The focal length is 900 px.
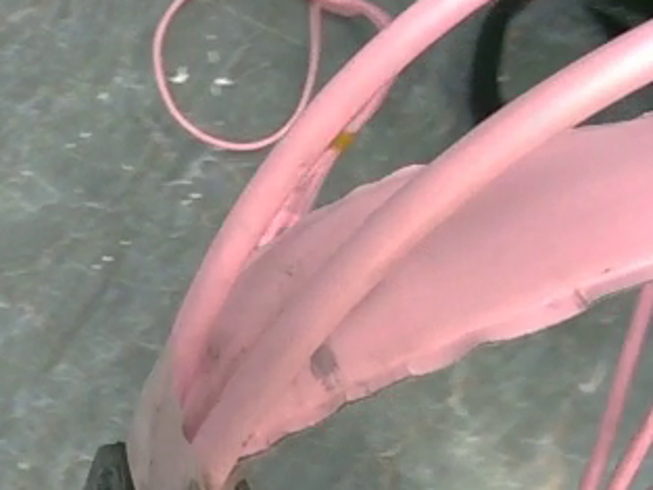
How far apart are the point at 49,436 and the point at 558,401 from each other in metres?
0.27

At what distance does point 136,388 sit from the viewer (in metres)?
0.47

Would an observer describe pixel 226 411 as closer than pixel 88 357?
Yes

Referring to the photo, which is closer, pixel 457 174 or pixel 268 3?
pixel 457 174

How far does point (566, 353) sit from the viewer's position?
489 millimetres

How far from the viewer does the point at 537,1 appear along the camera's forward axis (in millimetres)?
562

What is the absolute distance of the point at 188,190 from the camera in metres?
0.51

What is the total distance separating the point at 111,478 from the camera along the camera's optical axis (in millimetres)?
110

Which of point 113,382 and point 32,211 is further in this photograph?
point 32,211

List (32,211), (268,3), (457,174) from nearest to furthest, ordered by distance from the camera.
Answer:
(457,174)
(32,211)
(268,3)

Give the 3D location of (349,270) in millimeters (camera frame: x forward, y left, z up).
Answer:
(97, -2, -3)

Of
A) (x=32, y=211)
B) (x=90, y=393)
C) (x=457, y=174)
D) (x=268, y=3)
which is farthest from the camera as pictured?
(x=268, y=3)

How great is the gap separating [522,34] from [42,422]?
0.35 m

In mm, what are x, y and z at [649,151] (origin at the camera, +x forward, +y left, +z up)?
(113, -37, 10)

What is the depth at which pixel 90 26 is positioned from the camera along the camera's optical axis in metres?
0.54

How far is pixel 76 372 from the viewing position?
46.9 cm

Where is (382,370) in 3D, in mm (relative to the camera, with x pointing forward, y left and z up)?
(102, -6, -14)

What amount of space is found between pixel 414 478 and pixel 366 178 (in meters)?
0.17

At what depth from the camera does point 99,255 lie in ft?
1.62

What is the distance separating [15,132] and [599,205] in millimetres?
463

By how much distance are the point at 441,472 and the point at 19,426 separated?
8.73 inches

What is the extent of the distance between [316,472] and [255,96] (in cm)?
21.7

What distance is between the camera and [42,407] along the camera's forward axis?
46.1 centimetres
